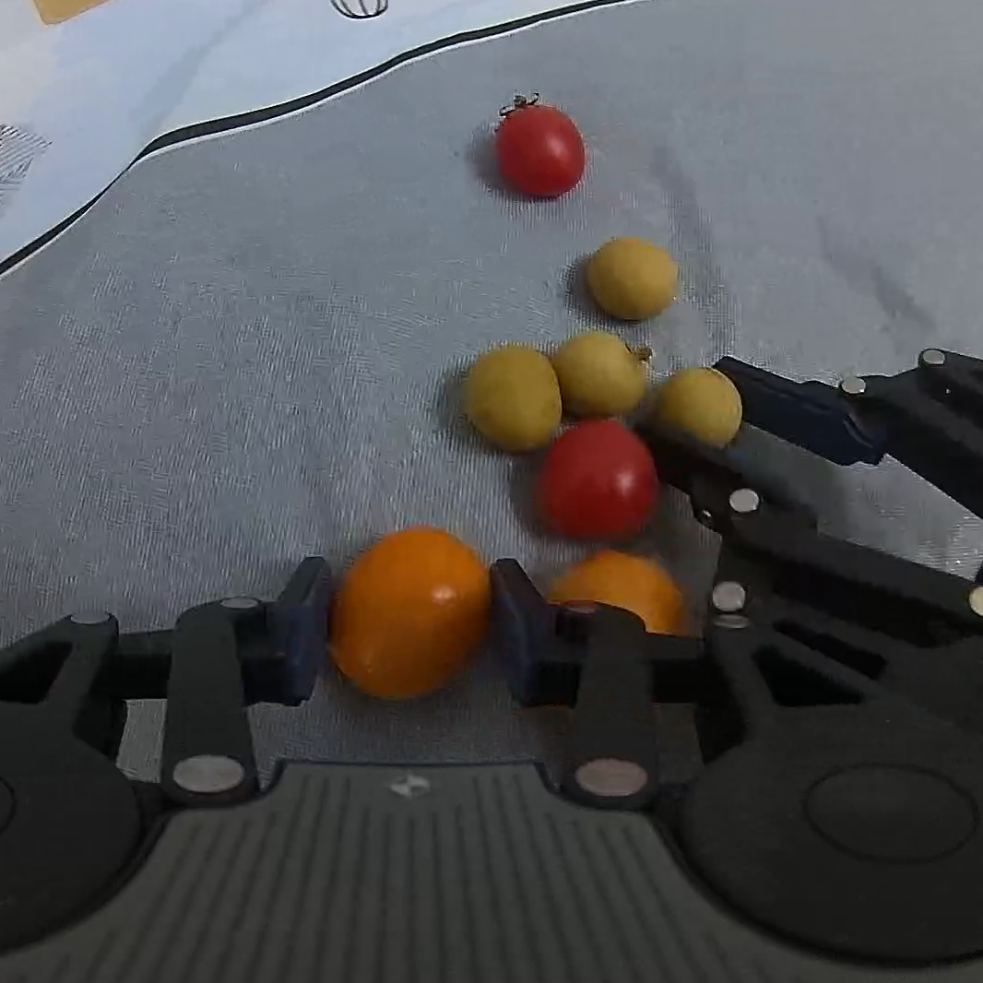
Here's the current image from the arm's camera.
If the grey cloth at [875, 162] slid sideways at a constant speed, which way, left or right, would get it out of the photo sooner?
A. left B. right
=> B. right
Is it true that the part of the grey cloth at [875, 162] is anywhere but the left half of the image?
A. no B. yes
=> B. yes
